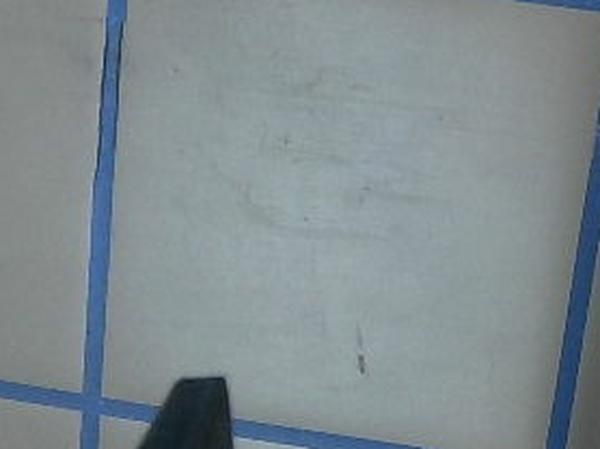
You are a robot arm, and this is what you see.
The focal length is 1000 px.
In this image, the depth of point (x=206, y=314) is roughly 52.4cm.
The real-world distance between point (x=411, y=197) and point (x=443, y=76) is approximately 6.1cm.
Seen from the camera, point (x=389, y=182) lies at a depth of 48.9cm.
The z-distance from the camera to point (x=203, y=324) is 52.5cm.
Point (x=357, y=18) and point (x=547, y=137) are 10.7cm apart.
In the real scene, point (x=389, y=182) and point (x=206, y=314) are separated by 11.7cm, point to point.
